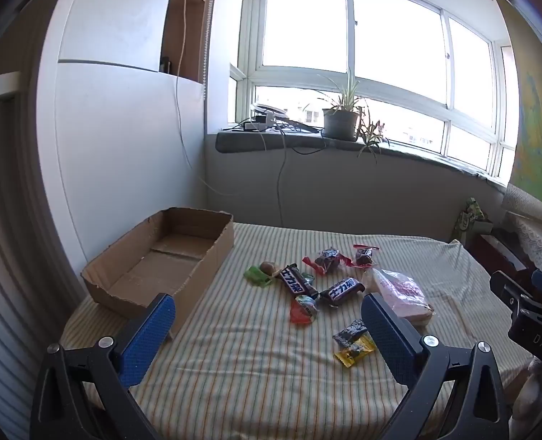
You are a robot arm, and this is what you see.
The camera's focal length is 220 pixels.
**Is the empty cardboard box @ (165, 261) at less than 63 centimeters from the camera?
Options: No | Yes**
Yes

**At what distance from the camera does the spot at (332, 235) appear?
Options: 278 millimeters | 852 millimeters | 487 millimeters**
487 millimeters

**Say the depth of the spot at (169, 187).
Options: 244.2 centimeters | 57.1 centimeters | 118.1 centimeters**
57.1 centimeters

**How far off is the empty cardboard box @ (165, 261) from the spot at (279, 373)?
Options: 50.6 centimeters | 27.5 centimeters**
27.5 centimeters

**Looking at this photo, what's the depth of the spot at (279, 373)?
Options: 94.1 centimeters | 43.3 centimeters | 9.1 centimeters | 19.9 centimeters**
19.9 centimeters

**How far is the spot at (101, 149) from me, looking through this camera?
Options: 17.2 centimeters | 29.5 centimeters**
29.5 centimeters

